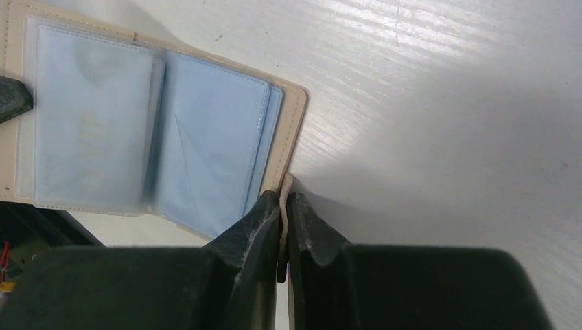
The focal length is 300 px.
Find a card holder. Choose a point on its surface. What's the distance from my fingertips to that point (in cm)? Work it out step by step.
Where the fingertips would meet: at (283, 200), depth: about 14.9 cm
Card holder: at (152, 123), depth: about 16.0 cm
Forward = object depth - fingertip depth = 16.0 - 14.9 = 1.1 cm
Right of the fingertips: about -7.1 cm
Down from the fingertips: about -4.0 cm
Straight-line distance = sqrt(forward^2 + right^2 + down^2) = sqrt(1.1^2 + (-7.1)^2 + (-4.0)^2) = 8.2 cm
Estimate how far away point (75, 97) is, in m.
0.15
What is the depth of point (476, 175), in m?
0.11
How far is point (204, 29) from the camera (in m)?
0.15
